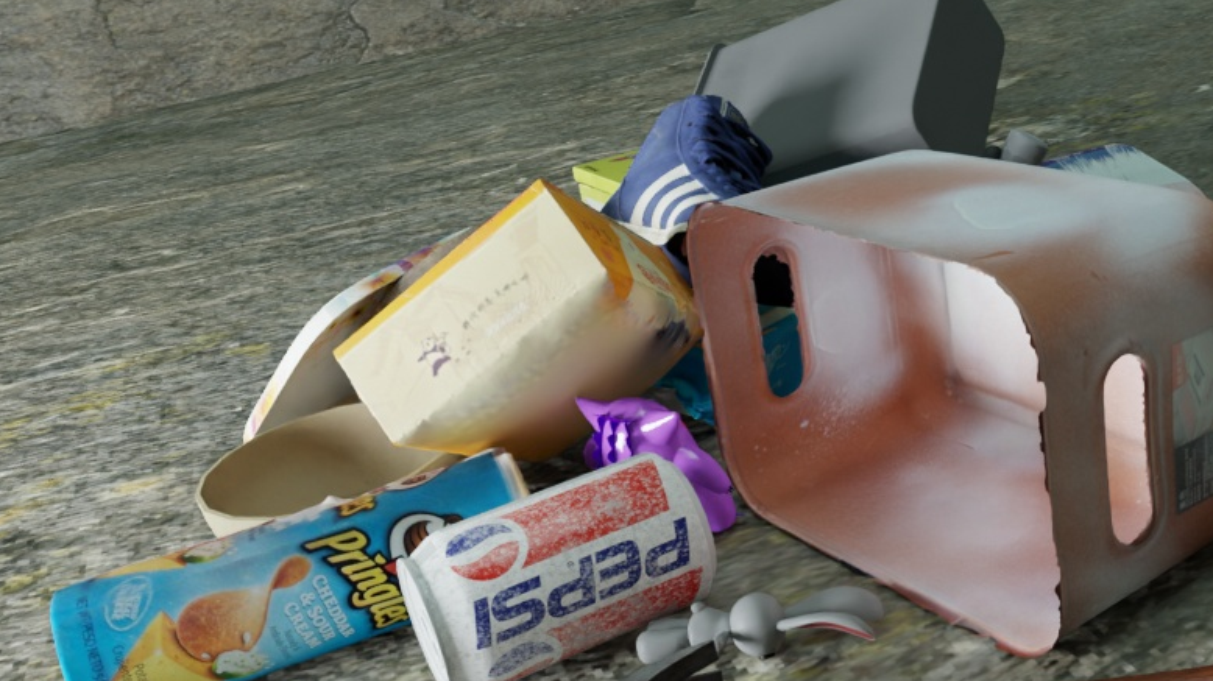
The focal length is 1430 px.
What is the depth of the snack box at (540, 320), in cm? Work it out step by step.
Endpoints: (394, 444), (643, 238)
Physical size: about 18.1 cm
Apparent size = sqrt((643 - 394)^2 + (444 - 238)^2) = 323 px
Distance from the camera = focal length * physical size / apparent size = 1430 * 18.1 / 323 = 80.1 cm
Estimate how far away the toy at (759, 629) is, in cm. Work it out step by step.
Endpoints: (638, 634), (883, 615)
Physical size: about 11.2 cm
Apparent size = sqrt((883 - 638)^2 + (634 - 615)^2) = 246 px
Distance from the camera = focal length * physical size / apparent size = 1430 * 11.2 / 246 = 65.1 cm
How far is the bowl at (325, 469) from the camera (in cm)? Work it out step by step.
Endpoints: (211, 532), (454, 457)
Physical size: about 14.9 cm
Apparent size = sqrt((454 - 211)^2 + (532 - 457)^2) = 254 px
Distance from the camera = focal length * physical size / apparent size = 1430 * 14.9 / 254 = 83.9 cm
